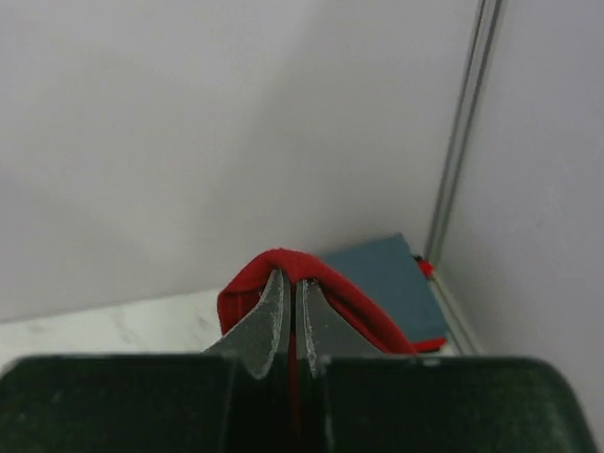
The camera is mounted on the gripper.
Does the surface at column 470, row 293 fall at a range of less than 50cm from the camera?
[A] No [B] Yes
[A] No
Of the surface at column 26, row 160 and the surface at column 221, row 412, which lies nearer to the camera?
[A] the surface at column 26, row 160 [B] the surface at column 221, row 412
[B] the surface at column 221, row 412
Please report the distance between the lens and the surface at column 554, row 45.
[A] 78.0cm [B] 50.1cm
[B] 50.1cm
